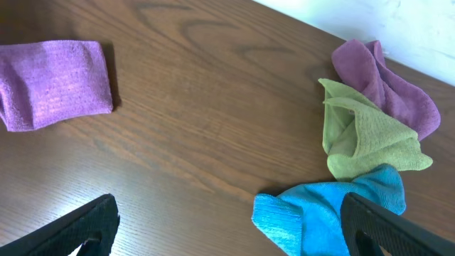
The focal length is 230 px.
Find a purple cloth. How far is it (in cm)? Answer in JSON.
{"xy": [402, 99], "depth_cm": 39.4}
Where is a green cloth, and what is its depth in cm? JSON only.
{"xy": [368, 141], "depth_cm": 32.1}
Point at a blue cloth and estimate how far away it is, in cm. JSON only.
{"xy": [296, 217], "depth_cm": 32.6}
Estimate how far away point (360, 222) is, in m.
0.08
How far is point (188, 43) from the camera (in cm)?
40.3
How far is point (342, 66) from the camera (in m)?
0.41
